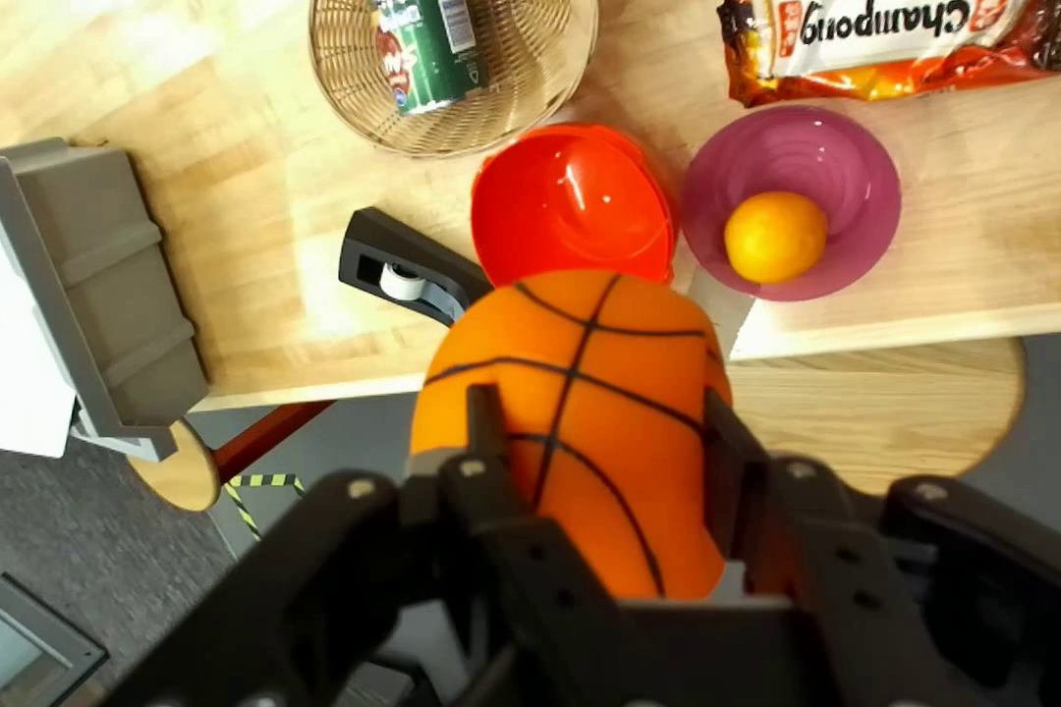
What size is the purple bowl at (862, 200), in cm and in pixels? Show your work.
Real size ≈ 12.1 cm
Opposite edges: (753, 113), (828, 293)
Size in pixels = √((828 - 753)² + (293 - 113)²) = 195 px
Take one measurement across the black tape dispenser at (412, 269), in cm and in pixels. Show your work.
Real size ≈ 6.2 cm
Opposite edges: (395, 304), (428, 238)
Size in pixels = √((428 - 395)² + (304 - 238)²) = 74 px
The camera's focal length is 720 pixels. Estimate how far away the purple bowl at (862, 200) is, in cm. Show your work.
Distance from the camera = focal length × real size / size in pixels = 720 × 12.1 / 195 = 44.7 cm
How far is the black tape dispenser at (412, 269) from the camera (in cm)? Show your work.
Distance from the camera = focal length × real size / size in pixels = 720 × 6.2 / 74 = 60.3 cm
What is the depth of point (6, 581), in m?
5.397
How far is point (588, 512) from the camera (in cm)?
14.0
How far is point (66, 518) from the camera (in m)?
4.189
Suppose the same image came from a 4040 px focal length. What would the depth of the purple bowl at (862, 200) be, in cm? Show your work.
Distance from the camera = focal length × real size / size in pixels = 4040 × 12.1 / 195 = 250.7 cm
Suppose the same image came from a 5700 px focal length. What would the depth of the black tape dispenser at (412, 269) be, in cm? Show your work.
Distance from the camera = focal length × real size / size in pixels = 5700 × 6.2 / 74 = 477.6 cm
